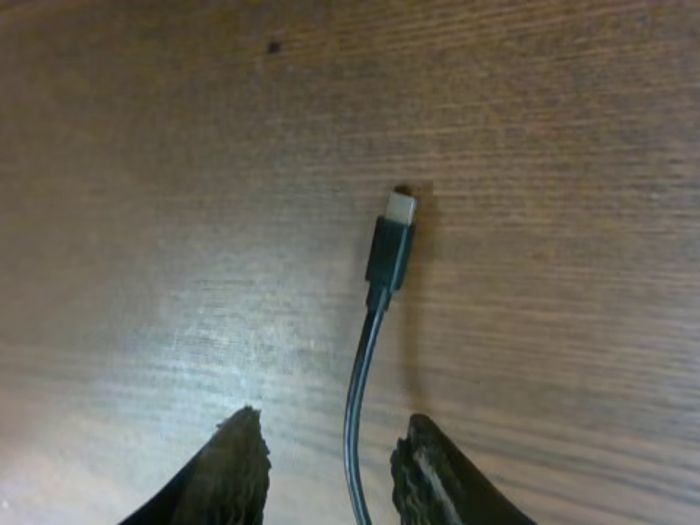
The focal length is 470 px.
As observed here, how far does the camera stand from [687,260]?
0.352ft

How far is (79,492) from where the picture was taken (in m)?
0.283

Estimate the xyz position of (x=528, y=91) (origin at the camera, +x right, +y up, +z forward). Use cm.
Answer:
(4.0, 3.9, 10.8)

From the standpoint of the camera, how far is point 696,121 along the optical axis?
0.097m

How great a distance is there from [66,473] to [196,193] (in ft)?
0.756

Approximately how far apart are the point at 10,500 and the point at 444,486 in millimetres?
405

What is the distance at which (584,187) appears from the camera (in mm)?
110

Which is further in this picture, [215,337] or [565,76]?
[215,337]

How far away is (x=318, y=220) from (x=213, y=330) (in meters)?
0.068

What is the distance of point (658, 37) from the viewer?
3.74 inches

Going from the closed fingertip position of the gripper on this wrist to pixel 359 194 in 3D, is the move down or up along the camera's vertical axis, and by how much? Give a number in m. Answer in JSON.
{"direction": "up", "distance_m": 0.054}

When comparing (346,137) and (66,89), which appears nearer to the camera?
(346,137)

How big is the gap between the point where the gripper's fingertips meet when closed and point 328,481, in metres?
0.103

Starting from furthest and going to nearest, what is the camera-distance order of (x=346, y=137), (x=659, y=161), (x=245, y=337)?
1. (x=245, y=337)
2. (x=346, y=137)
3. (x=659, y=161)

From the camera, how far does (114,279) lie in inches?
7.56

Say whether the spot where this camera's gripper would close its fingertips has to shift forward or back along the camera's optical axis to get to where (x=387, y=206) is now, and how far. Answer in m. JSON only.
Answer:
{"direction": "forward", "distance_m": 0.036}

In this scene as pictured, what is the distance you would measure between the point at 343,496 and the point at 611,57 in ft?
0.554

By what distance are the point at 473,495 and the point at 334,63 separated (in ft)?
0.341

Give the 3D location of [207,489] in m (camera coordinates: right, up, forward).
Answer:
(-0.020, -0.032, 0.066)

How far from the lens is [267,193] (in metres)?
0.146

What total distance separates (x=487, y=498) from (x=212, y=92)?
128mm

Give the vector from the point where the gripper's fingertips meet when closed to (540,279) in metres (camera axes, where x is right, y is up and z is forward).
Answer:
(0.052, 0.030, 0.027)

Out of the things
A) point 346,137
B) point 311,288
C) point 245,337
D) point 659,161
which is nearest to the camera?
point 659,161

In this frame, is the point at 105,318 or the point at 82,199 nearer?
the point at 82,199

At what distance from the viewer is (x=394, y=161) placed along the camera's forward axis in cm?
12.6

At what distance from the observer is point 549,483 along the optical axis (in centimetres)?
14.4

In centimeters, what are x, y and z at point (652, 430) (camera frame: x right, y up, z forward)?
(7.9, -4.4, 12.5)
